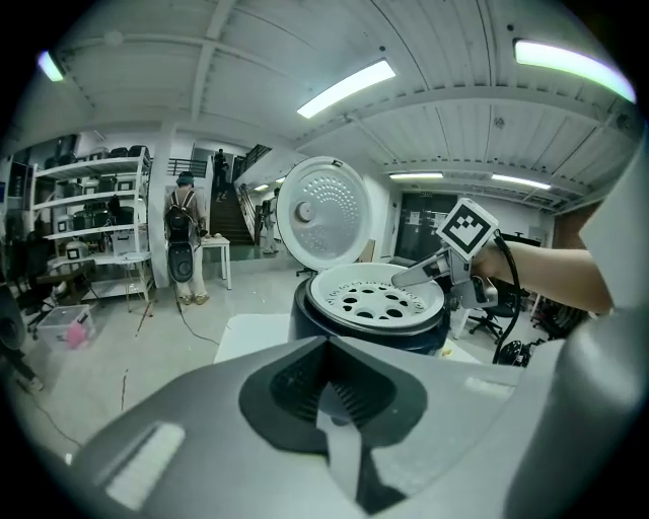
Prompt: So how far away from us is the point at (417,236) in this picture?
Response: 4.26 metres

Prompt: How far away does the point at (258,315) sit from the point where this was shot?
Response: 0.49 metres

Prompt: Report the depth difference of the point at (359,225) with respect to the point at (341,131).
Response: -1.66 metres

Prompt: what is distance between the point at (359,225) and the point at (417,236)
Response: 4.75 metres

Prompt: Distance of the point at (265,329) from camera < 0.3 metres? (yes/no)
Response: No

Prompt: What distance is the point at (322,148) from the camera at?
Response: 2.85 metres

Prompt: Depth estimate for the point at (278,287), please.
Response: 2.47 metres

